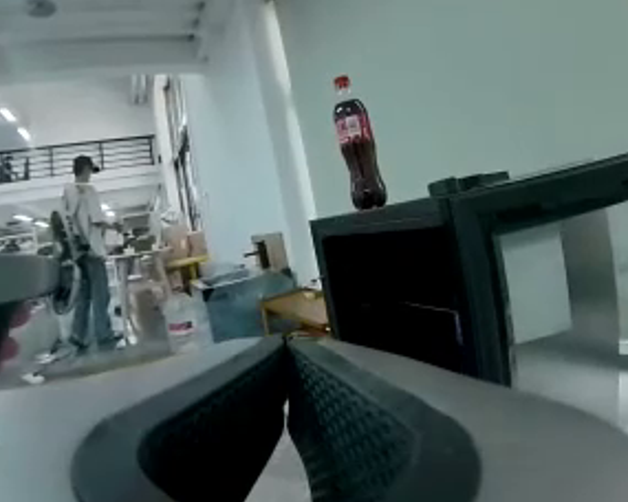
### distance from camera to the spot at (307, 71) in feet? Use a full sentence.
Looking through the camera, the spot at (307, 71) is about 5.8 ft away.

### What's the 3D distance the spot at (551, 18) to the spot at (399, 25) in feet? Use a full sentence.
The spot at (551, 18) and the spot at (399, 25) sit about 2.1 ft from each other.

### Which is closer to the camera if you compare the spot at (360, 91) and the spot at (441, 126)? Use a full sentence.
Between the spot at (360, 91) and the spot at (441, 126), the one that comes first in depth is the spot at (441, 126).

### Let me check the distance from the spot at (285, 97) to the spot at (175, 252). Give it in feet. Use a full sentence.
Measured in 3D, the distance from the spot at (285, 97) to the spot at (175, 252) is 9.4 ft.

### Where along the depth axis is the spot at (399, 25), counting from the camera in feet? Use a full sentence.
The spot at (399, 25) appears at a camera distance of 3.7 ft.

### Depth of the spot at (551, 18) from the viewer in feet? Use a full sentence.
The camera sees the spot at (551, 18) at a depth of 2.3 ft.

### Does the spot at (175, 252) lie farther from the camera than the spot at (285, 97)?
yes

